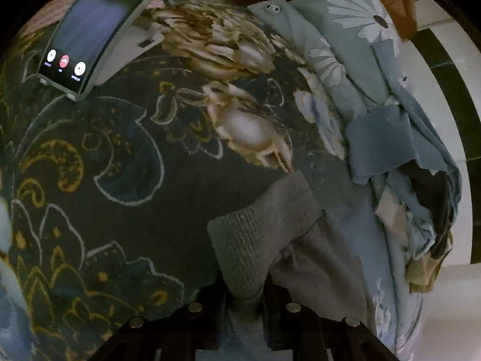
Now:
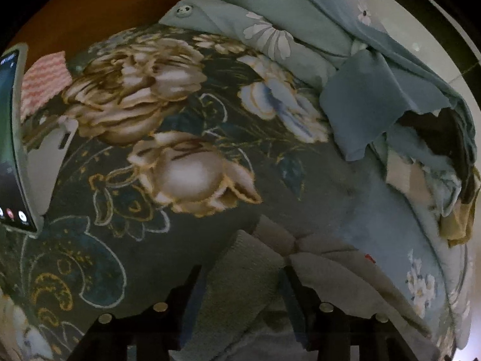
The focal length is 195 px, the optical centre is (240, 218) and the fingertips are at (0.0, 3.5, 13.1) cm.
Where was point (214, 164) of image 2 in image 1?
[267, 130]
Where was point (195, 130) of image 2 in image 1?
[259, 99]
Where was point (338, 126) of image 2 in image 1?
[355, 153]
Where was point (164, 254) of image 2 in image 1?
[209, 176]
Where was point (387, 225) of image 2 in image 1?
[368, 245]
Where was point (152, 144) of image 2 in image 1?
[225, 89]
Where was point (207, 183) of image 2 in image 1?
[259, 140]
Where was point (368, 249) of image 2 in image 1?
[356, 254]
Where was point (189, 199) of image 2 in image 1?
[243, 144]
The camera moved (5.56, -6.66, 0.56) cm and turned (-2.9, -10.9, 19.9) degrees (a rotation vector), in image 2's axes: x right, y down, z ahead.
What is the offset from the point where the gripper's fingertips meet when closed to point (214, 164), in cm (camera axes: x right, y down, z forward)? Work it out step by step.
Match in image 1: (267, 130)
Lens distortion: too large to triangulate
Estimated depth ≈ 18.5 cm
Right of the camera ≈ -2.6 cm
Down from the camera ≈ -5.3 cm
From the fingertips = (right, down, depth) - fingertips = (-2.6, -5.3, 18.5) - (0.0, 3.5, 13.1) = (-2.6, -8.8, 5.4) cm
Between the fingers? no
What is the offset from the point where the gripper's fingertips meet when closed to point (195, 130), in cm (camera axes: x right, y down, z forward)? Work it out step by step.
Match in image 1: (259, 99)
Lens distortion: large, but it mostly cancels out here
With the camera's turn undone = (259, 99) rotated by (2.9, 10.9, -19.9) degrees = (252, 77)
Parallax in x = 252 - 195 = 57 px
Pixels from centre = 252 - 240 = 12 px
Depth = (focal length * move right - pixels from centre * move ahead) / parallax = (195 * 5.56 - 12 * 0.56) / 57 = (1084.2 - 6.72) / 57 = 1077.48 / 57 = 18.9 cm
Right of the camera ≈ -4.8 cm
Down from the camera ≈ -9.3 cm
From the fingertips = (right, down, depth) - fingertips = (-4.8, -9.3, 18.9) - (0.0, 3.5, 13.1) = (-4.8, -12.8, 5.8) cm
Between the fingers? no
